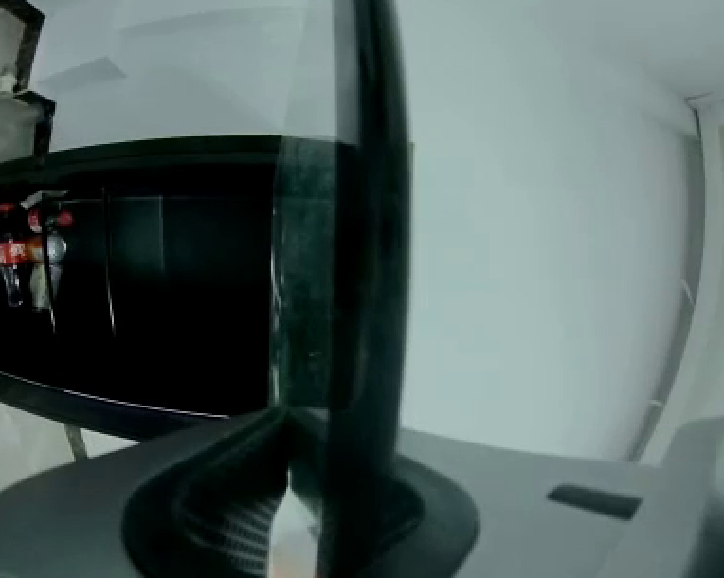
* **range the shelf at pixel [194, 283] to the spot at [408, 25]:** 0.828m
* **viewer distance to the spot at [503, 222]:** 0.739m
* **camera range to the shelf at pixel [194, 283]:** 0.561m
